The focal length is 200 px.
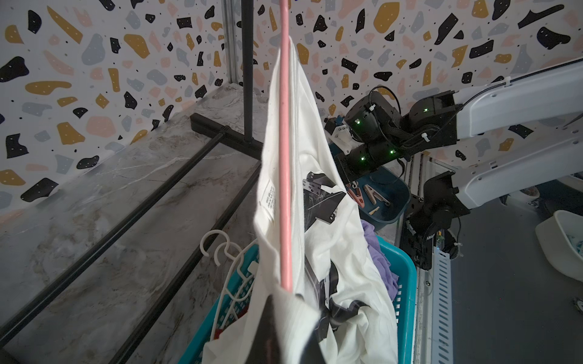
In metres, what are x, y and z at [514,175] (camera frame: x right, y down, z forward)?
(0.386, -0.024, 0.347)

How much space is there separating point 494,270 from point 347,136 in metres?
0.493

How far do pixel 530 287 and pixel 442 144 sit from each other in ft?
1.522

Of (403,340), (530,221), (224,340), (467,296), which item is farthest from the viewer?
(530,221)

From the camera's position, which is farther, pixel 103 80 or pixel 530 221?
pixel 530 221

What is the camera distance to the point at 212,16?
2.191 ft

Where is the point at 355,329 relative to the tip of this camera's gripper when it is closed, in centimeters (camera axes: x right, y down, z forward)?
(8.4, 11.4, 16.1)

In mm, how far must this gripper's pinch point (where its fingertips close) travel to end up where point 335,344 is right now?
195

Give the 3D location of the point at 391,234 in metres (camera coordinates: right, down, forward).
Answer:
(0.259, 0.105, 0.510)

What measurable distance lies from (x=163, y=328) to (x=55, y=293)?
7.36 inches

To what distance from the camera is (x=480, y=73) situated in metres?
0.532

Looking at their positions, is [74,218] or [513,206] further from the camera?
[513,206]

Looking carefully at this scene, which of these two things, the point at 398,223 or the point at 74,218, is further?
the point at 398,223

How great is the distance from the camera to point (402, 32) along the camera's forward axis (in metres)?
0.547

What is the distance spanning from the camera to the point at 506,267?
20.15 inches

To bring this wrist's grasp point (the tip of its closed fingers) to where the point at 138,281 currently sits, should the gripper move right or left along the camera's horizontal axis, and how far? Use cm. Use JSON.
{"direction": "left", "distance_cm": 27.0}

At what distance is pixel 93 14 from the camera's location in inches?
16.11

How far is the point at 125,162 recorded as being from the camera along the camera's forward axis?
20.29 inches

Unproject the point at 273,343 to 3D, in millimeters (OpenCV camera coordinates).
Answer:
(-4, 44, 63)

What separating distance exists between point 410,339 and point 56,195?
0.723m

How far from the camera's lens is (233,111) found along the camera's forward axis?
2.313 ft

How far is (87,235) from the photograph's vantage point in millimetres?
401

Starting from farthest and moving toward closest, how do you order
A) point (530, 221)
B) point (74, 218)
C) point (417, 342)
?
point (530, 221) → point (74, 218) → point (417, 342)

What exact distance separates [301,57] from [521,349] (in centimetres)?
87.7

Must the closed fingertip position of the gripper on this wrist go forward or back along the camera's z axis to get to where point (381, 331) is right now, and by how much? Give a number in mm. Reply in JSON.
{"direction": "forward", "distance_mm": 161}

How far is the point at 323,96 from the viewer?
74.1 centimetres

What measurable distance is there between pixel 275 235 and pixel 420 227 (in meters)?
0.525
